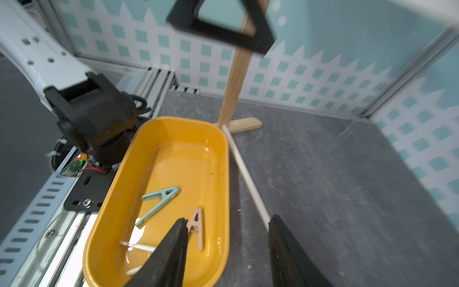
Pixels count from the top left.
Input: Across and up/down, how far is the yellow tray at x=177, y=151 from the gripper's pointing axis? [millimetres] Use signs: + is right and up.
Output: (-105, -87)
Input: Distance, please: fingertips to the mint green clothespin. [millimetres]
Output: 222
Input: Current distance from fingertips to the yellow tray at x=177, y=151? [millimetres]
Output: 267
